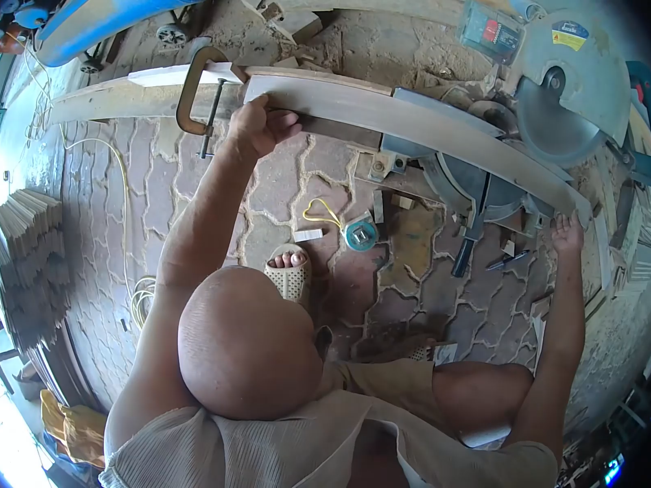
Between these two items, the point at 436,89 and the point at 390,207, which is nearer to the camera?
the point at 436,89

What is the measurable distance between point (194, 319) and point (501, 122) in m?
0.583

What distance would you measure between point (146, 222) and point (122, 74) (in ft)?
1.899

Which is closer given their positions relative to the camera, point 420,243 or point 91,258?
point 420,243

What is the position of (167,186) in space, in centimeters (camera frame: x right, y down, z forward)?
(-42.9, -15.5, 57.3)

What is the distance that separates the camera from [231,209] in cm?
34.4

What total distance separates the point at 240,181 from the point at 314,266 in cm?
30.2

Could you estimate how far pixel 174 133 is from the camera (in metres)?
0.541

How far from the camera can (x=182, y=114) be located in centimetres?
33.6

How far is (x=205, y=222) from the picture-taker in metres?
0.310

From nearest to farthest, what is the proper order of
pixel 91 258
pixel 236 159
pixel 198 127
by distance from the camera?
pixel 236 159 < pixel 198 127 < pixel 91 258

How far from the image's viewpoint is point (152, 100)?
417mm

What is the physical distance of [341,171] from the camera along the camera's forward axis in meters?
0.540

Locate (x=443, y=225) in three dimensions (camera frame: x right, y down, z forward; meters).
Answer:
(0.278, -0.043, 0.544)

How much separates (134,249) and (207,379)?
71.0cm

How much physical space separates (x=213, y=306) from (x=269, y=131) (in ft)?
1.070

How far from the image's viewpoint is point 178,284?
278mm

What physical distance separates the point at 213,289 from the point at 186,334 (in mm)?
44

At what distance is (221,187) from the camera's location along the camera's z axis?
1.063 ft

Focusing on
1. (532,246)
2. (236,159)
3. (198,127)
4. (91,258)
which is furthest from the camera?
(91,258)

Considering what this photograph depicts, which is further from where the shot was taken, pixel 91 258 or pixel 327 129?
pixel 91 258

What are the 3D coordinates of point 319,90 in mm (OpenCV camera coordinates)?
(-6, -269, 380)

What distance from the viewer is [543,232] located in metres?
0.516
